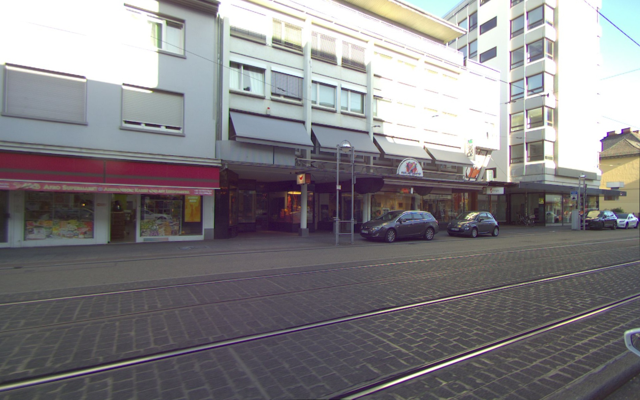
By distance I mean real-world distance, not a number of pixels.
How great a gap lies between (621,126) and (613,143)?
1546 centimetres

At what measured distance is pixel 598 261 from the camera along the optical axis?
9084 mm

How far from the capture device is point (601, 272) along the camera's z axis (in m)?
7.58

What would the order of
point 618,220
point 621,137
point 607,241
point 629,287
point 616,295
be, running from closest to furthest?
1. point 616,295
2. point 629,287
3. point 607,241
4. point 618,220
5. point 621,137

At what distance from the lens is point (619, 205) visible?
4561 cm

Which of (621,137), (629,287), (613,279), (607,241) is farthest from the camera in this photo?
(621,137)

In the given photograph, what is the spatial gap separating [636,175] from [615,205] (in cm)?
447

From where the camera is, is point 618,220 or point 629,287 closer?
point 629,287

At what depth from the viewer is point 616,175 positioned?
46.0 meters

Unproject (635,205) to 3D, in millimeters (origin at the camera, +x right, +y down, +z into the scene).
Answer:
(42482, 392, 44479)

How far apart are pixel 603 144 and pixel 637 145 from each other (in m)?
11.1

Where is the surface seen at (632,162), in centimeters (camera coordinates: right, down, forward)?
(4238, -526, 4481)

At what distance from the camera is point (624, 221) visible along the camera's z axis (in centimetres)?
3108

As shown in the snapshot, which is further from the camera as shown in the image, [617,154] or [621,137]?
[621,137]

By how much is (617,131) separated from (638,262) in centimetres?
6743

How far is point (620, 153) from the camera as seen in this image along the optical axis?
4516 cm

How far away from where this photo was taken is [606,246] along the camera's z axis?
12856 mm

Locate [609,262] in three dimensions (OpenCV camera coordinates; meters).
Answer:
(7.90, 1.60, 9.02)

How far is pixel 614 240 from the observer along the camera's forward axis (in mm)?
15106

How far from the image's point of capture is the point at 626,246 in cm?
1259

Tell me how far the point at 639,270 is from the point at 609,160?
51679 millimetres

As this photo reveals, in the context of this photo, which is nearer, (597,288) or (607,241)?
(597,288)

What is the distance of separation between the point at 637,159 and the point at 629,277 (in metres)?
52.5
